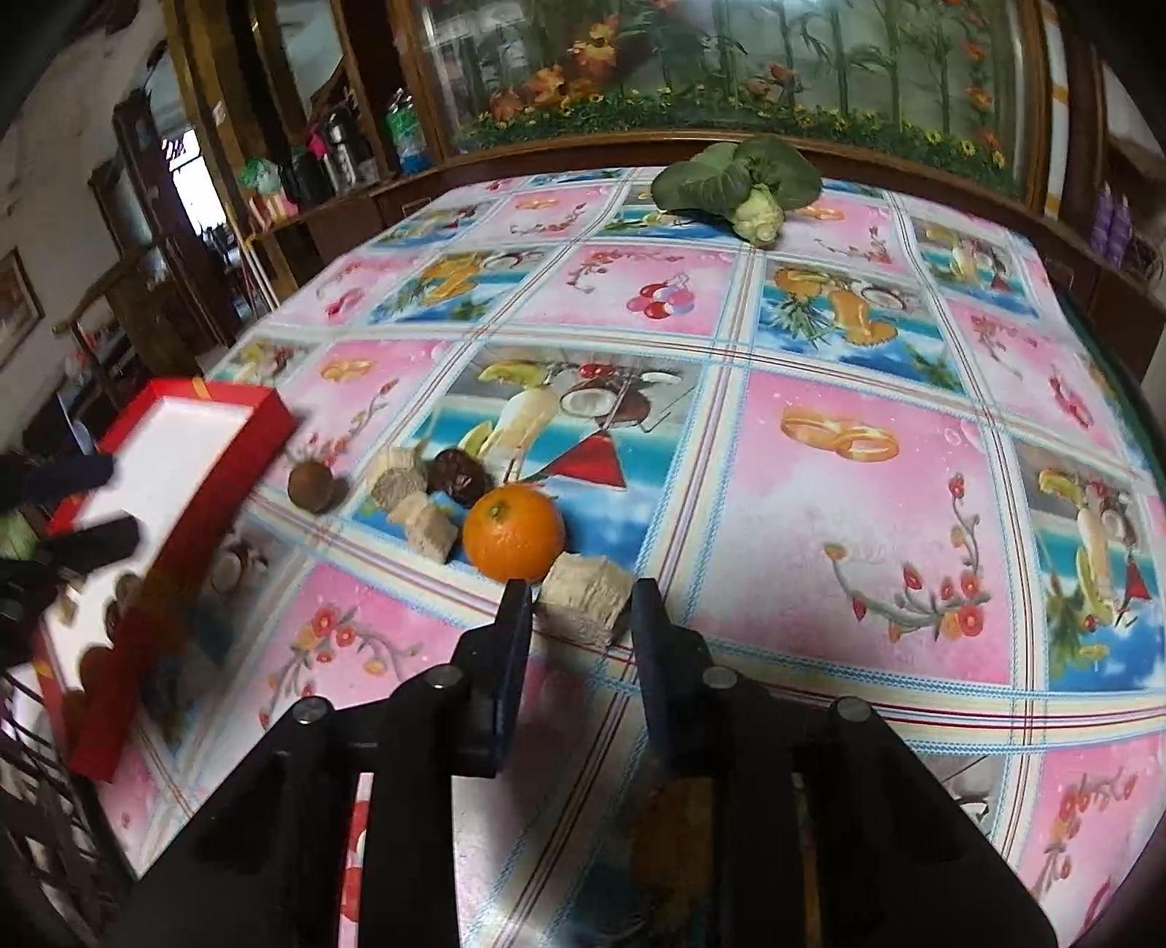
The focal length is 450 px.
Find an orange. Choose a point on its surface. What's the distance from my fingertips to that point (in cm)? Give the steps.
Where the fingertips would meet: at (581, 604), depth: about 12.9 cm
Orange: at (511, 534), depth: about 13.1 cm
Ahead = object depth - fingertip depth = 13.1 - 12.9 = 0.2 cm
Right of the fingertips: about -2.0 cm
Down from the fingertips: about -2.1 cm
Total distance = sqrt(ahead^2 + right^2 + down^2) = sqrt(0.2^2 + (-2.0)^2 + (-2.1)^2) = 2.9 cm
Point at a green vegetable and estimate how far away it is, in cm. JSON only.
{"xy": [758, 179], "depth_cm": 27.6}
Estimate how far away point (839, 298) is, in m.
0.231
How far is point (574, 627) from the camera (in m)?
0.122
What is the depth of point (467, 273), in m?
0.332
